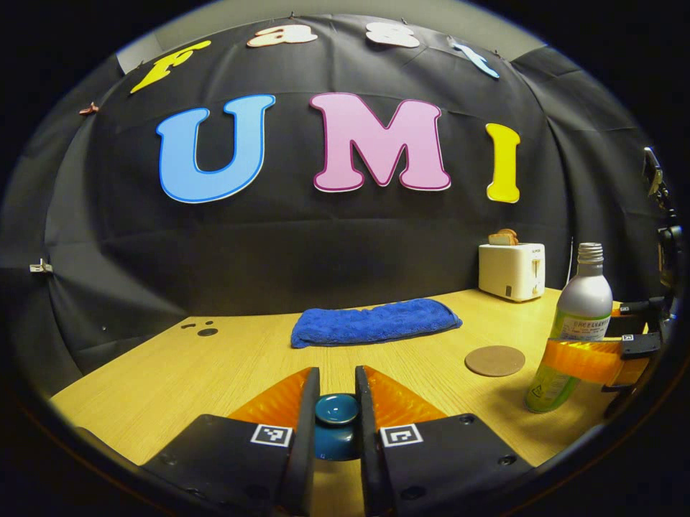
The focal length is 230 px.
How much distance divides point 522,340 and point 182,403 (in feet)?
1.798

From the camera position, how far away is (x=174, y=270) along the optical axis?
50.8 cm

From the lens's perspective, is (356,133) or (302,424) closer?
(302,424)

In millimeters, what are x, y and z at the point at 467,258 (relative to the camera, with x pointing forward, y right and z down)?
(648, 377, -3)

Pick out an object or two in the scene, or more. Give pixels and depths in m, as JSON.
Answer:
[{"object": "teacup lid", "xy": [336, 411], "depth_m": 0.099}, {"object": "table", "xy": [195, 373], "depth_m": 0.282}]

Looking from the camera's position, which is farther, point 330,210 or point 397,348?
point 330,210

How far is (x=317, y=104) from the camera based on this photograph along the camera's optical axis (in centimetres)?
45.1

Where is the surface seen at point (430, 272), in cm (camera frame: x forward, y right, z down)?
(64.2, 24.6, 4.5)

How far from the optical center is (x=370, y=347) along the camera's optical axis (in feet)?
1.321

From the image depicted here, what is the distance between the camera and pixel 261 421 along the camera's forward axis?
0.069 meters

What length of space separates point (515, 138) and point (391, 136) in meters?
0.503

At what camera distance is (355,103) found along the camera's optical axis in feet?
1.524

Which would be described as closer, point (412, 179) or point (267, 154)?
point (267, 154)

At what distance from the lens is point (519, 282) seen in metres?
0.490

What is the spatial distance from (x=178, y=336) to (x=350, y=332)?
0.436 metres

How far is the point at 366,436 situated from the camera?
0.063m

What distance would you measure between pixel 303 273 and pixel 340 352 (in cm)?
26.1

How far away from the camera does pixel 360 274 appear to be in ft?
1.994
